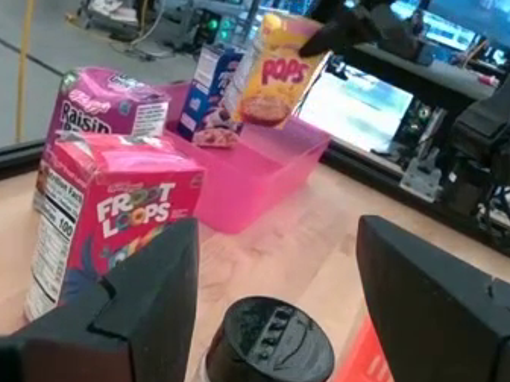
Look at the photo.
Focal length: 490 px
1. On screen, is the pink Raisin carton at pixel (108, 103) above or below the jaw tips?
above
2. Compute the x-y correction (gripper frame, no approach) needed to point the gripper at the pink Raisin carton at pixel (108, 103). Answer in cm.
left: 9.3, down: 3.1
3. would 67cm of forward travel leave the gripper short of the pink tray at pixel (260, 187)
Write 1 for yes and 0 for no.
0
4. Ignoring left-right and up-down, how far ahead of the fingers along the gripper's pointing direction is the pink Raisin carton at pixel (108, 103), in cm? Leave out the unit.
23.0
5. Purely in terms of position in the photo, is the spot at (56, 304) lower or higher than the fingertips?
lower
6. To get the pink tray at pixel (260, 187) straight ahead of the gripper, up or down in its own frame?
down
